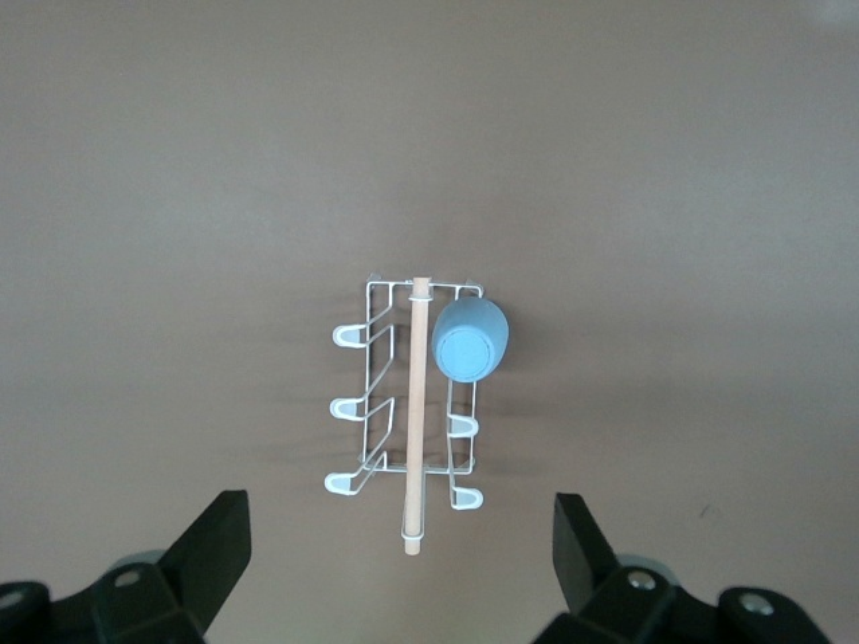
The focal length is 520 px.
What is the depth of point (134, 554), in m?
0.658
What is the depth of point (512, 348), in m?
0.621
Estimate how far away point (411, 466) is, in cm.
45.7
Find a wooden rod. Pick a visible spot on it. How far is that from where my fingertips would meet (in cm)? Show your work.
Where the fingertips would meet: pixel (401, 524), depth ≈ 16.4 cm
Wooden rod: pixel (412, 513), depth ≈ 46.2 cm
Forward = object depth − fingertip depth = 46.2 − 16.4 = 29.8 cm
Right of the fingertips ≈ -0.8 cm
Down from the fingertips ≈ 10.3 cm
Distance = √(forward² + right² + down²) = √(29.8² + (-0.8)² + 10.3²) = 31.5 cm
